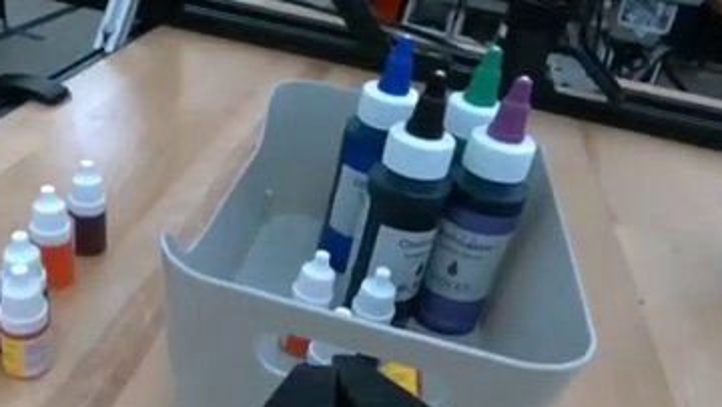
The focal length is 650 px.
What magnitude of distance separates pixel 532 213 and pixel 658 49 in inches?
77.98

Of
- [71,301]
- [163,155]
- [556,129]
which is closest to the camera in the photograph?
[71,301]

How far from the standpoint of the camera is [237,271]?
32.1cm

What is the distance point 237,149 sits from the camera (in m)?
0.451

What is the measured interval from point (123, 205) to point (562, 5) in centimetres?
43.3

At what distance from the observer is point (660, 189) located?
0.541m

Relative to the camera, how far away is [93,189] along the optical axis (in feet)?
0.980

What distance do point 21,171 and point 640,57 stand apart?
2.030 m

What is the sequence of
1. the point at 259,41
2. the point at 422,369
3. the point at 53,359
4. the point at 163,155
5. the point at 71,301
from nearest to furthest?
1. the point at 422,369
2. the point at 53,359
3. the point at 71,301
4. the point at 163,155
5. the point at 259,41

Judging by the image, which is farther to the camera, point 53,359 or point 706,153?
point 706,153

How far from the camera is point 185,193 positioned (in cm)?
38.5

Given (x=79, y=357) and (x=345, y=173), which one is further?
(x=345, y=173)

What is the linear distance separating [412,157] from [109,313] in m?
0.149

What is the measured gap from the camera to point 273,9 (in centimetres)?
71.9

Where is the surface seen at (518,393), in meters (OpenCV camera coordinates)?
(0.044, 0.054, 0.186)

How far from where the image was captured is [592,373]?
1.047ft

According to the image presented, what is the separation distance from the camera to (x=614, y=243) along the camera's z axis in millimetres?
446

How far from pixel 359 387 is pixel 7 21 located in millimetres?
3376

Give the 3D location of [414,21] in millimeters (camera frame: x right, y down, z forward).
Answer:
(161, -587, 2231)

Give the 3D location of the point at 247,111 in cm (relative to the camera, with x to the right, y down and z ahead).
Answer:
(-9.0, -7.2, 51.5)

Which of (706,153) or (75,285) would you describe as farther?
(706,153)

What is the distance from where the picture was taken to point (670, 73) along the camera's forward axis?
2176mm

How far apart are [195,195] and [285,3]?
42.2 cm
